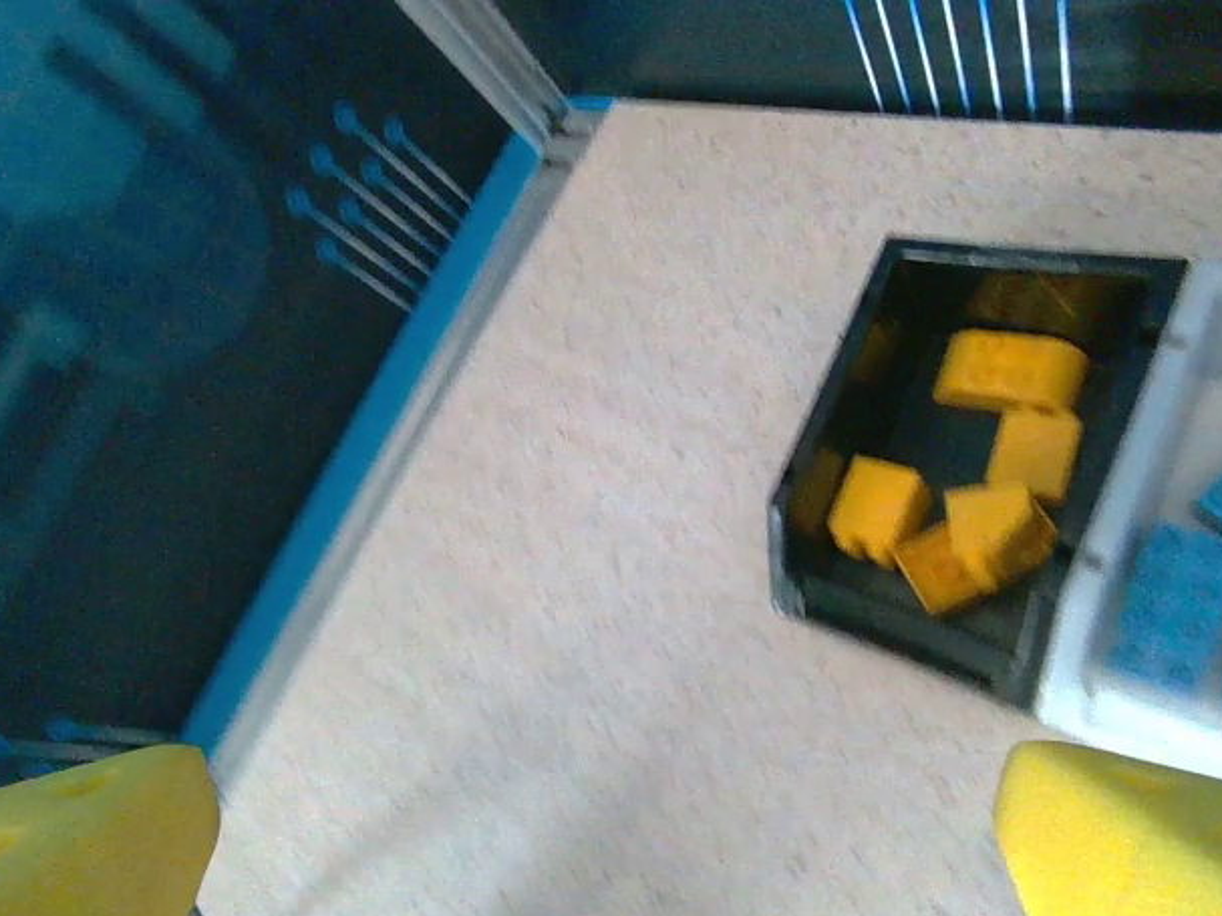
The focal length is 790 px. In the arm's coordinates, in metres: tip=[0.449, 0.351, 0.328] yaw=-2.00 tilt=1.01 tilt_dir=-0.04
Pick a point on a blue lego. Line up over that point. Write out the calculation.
Blue lego: pixel (1176, 613)
Where the gripper would land: (983, 839)
Gap right in the image ~ 0.090 m
Gap up in the image ~ 0.078 m
Image right, in the arm's axes = (cos(yaw), sin(yaw)) = (cos(-2.00), sin(-2.00)) = (-0.416, -0.909)
Image up, in the arm's axes = (-sin(yaw), cos(yaw)) = (0.909, -0.416)
Move = gap right * image right + gap up * image up = 0.090 * (-0.416, -0.909) + 0.078 * (0.909, -0.416) = (0.033, -0.114) m
Goal = tip + move = (0.449, 0.351) + (0.033, -0.114) = (0.482, 0.237) m
Length of the move = sqrt(0.033**2 + (-0.114)**2) = 0.119 m
Lined up already (within 0.02 m)? 0.119 >= 0.02, so no
